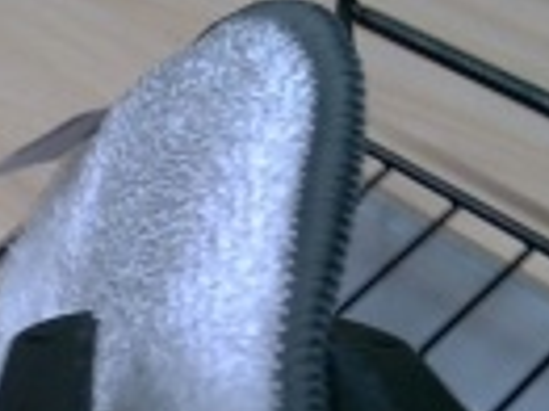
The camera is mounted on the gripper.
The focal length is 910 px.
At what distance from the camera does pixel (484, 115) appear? 27.1 cm
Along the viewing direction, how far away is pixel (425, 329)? 20.1 cm
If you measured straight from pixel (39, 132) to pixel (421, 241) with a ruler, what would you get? 12.0 cm
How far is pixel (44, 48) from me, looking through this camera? 29.7 cm
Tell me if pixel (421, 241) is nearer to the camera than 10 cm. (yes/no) no
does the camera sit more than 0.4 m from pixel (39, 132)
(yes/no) no
